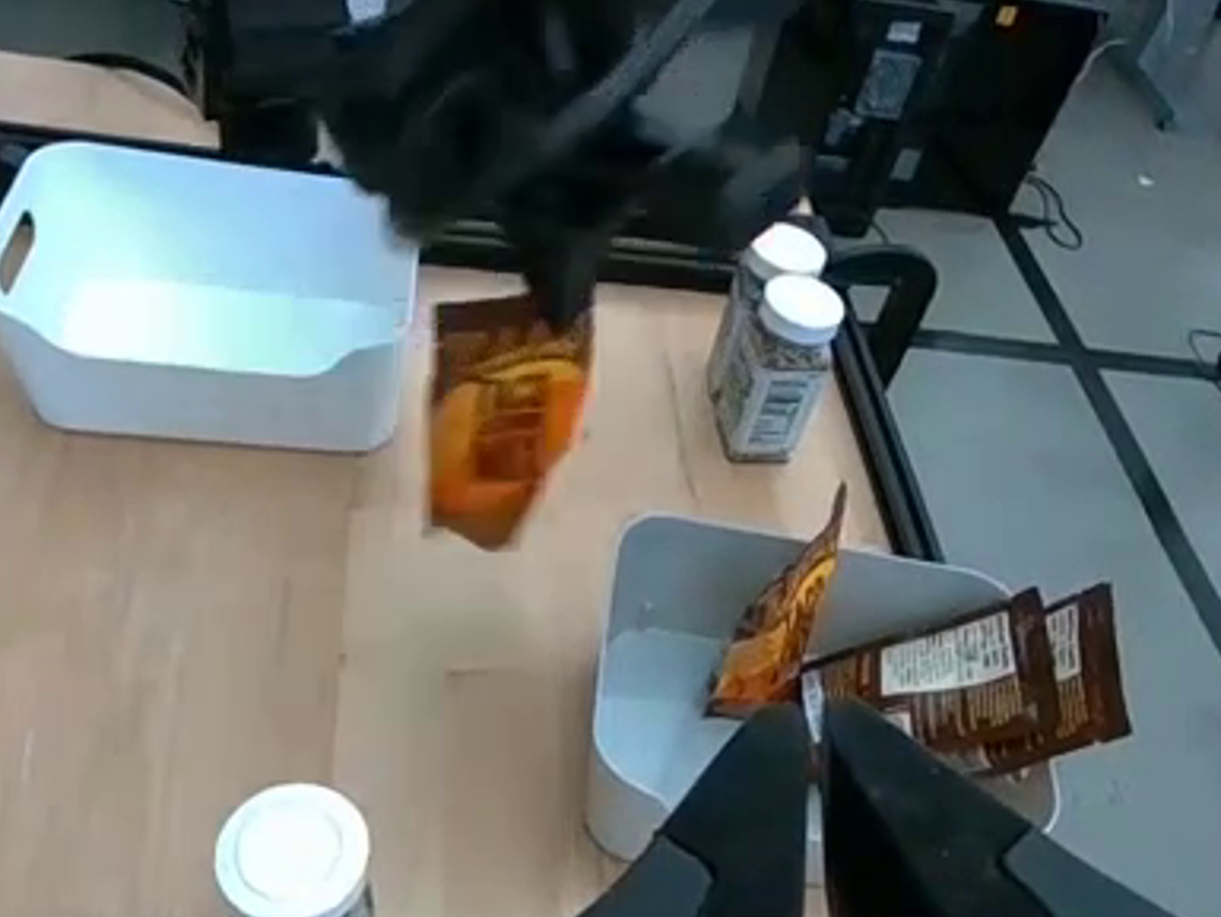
### Which should a helper touch first if told to work through the objects from right to left in this photo, the white-capped jar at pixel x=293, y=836 or the packet at pixel x=512, y=385?
The packet.

### If the packet at pixel x=512, y=385 were exchanged with the white-capped jar, would the packet at pixel x=512, y=385 have to travel rightward in the camera's view?
No.

